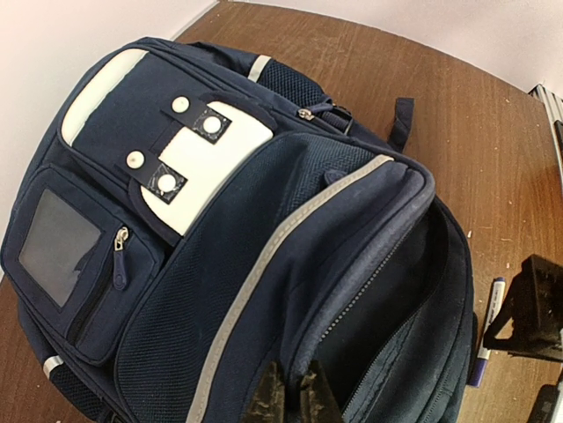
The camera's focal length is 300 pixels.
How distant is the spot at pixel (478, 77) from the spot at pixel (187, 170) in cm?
51.6
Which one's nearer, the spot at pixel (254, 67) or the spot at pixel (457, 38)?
spot at pixel (254, 67)
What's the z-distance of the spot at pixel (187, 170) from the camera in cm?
21.8
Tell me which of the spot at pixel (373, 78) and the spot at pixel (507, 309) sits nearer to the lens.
spot at pixel (507, 309)
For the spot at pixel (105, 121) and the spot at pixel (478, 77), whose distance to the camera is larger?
spot at pixel (478, 77)
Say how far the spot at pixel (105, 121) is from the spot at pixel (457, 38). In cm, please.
58.1
